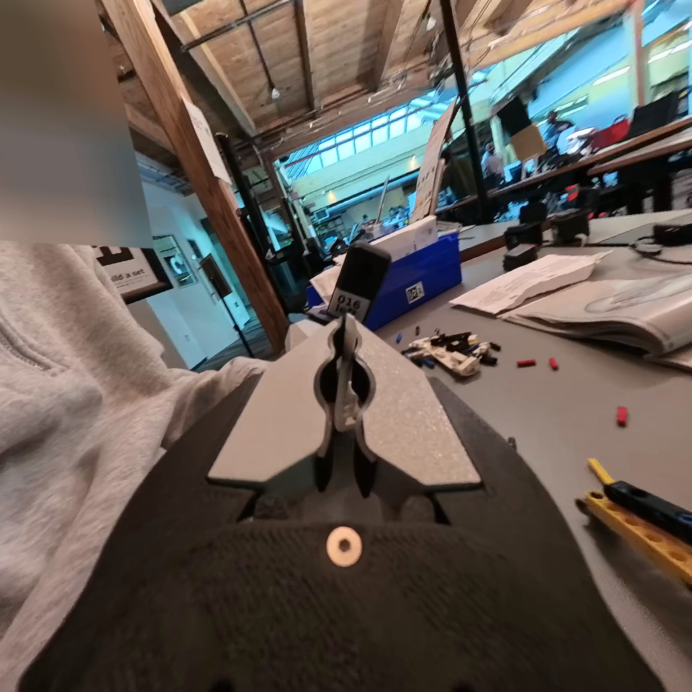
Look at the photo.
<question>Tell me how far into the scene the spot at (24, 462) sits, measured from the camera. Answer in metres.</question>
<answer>0.162 metres</answer>
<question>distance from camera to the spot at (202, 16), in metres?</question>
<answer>2.965 metres</answer>
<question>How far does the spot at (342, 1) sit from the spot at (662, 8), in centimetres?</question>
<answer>510.2 centimetres</answer>
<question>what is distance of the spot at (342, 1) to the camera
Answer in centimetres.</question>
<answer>345.3 centimetres</answer>
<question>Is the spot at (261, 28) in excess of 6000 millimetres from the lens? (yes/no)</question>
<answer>no</answer>
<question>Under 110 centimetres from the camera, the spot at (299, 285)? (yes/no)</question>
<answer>no</answer>
